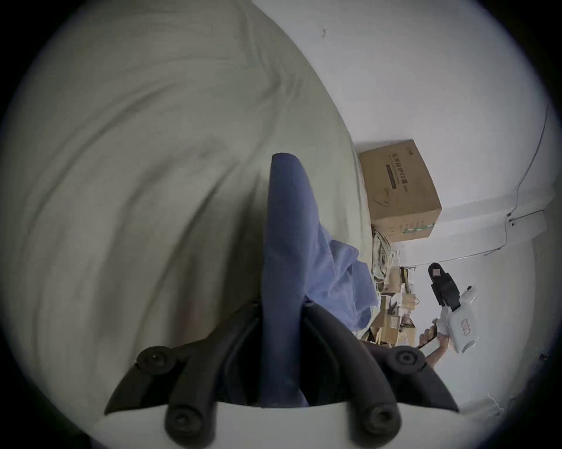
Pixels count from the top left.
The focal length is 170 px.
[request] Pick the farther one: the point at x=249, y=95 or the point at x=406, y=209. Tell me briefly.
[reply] My answer is the point at x=406, y=209.
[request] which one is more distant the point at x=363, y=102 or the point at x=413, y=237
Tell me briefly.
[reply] That's the point at x=413, y=237.
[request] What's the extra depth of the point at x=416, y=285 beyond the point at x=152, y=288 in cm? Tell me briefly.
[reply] 233 centimetres more distance.
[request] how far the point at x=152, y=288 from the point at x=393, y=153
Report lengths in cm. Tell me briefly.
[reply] The distance is about 141 centimetres.
